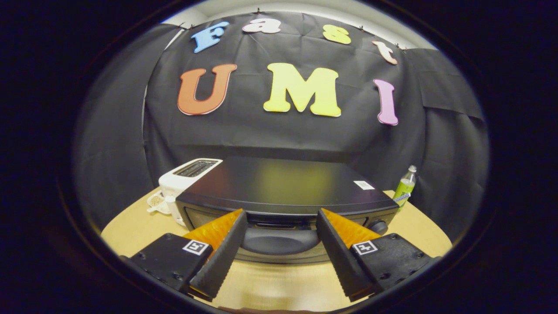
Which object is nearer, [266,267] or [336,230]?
[336,230]

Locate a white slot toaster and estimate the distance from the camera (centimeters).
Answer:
(185,176), 25.5 centimeters

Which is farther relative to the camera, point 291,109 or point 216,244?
point 291,109

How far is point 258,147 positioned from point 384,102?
2.210 feet

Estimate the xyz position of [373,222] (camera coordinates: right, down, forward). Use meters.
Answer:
(0.122, 0.091, 0.147)

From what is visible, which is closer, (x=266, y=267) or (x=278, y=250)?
(x=278, y=250)

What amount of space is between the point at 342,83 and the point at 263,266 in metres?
0.797

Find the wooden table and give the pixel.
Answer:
(419, 226)

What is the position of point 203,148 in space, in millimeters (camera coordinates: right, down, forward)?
(-330, -70, 527)

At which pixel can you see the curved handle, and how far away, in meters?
[279, 240], 0.107 meters

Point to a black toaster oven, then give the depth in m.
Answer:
(284, 186), 0.201 m

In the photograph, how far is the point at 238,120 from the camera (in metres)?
0.522

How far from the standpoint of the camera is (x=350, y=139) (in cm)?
56.0

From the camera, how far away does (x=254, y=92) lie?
514 mm

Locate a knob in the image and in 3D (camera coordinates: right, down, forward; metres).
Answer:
(378, 226), at (0.128, 0.099, 0.140)

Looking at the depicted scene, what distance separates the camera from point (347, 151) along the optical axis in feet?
1.872

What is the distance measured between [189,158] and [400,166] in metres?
1.087

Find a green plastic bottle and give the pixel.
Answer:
(405,187)

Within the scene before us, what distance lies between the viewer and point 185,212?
0.142 metres

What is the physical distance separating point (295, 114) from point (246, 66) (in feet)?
1.163

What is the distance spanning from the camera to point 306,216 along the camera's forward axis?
0.137 m

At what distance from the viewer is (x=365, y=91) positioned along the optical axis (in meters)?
0.530

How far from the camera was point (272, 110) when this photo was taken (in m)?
0.526
